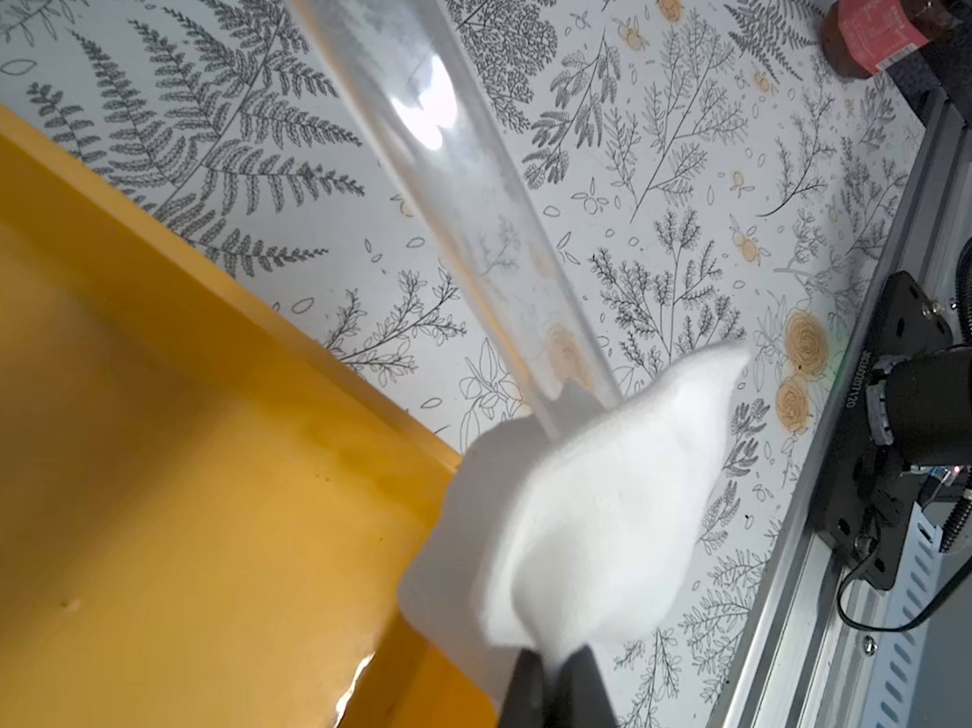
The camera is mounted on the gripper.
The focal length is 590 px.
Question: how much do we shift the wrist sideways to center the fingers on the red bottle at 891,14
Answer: 22.9 cm right

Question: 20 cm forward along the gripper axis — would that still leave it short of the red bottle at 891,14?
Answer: yes

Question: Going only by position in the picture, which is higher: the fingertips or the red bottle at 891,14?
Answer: the red bottle at 891,14

